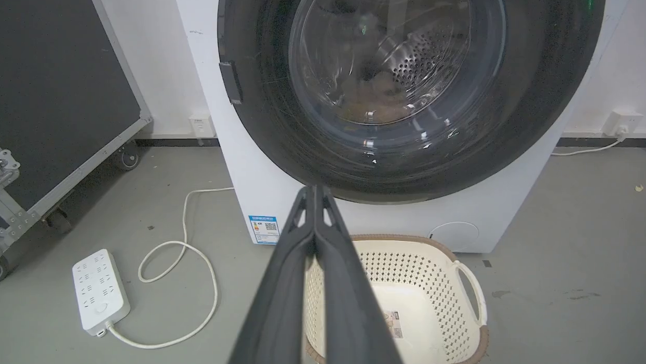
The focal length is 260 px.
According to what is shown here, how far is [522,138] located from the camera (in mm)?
380

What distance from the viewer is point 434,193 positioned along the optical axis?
1.523 ft

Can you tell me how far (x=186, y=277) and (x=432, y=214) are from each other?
637 millimetres

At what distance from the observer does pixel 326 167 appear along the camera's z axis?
47.0cm

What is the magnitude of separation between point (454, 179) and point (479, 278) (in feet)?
1.103

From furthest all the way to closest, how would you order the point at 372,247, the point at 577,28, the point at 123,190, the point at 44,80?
the point at 123,190 → the point at 44,80 → the point at 372,247 → the point at 577,28

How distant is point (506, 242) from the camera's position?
0.696 m

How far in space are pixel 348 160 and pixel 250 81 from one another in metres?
0.213

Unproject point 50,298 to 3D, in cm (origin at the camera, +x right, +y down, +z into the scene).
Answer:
(-73.3, 31.4, 62.9)

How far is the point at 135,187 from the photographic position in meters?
0.986

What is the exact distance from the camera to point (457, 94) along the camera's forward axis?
41.8 cm

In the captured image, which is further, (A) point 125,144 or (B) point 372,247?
(A) point 125,144

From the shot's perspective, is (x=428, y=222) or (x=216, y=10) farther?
(x=428, y=222)

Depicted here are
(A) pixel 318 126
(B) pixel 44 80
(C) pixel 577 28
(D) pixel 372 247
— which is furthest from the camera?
(B) pixel 44 80

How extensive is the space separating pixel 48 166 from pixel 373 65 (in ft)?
3.106

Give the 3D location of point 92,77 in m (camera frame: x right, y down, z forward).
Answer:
(-0.799, -0.363, 0.820)

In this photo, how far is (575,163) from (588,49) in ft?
2.946

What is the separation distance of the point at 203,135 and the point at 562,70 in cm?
119.2

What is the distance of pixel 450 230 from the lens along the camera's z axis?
1.941 feet

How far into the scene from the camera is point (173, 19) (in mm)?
853

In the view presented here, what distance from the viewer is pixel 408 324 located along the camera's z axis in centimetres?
54.4

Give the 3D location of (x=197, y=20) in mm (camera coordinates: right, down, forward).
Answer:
(-185, -237, 356)

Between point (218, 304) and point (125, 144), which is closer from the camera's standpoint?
point (218, 304)
